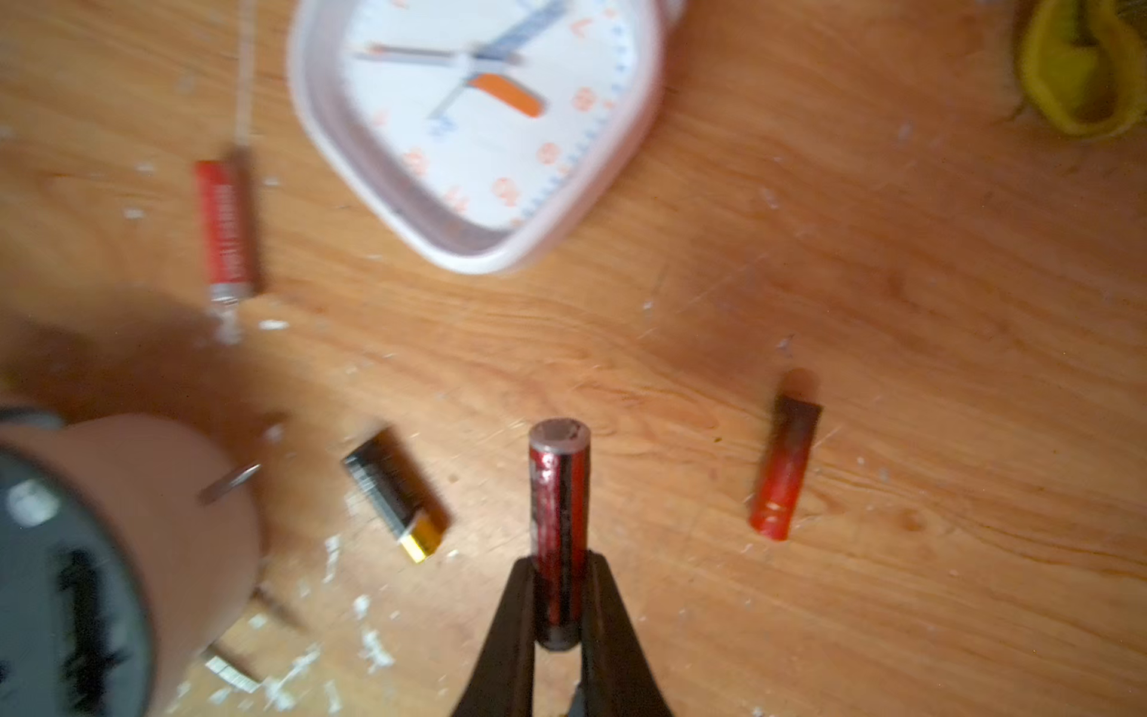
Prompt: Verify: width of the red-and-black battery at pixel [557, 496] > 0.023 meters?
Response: no

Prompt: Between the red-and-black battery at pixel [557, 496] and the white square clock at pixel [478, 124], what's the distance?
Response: Straight line: 0.099 meters.

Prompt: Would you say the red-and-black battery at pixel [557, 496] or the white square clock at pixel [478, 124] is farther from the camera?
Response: The white square clock, it's more distant.

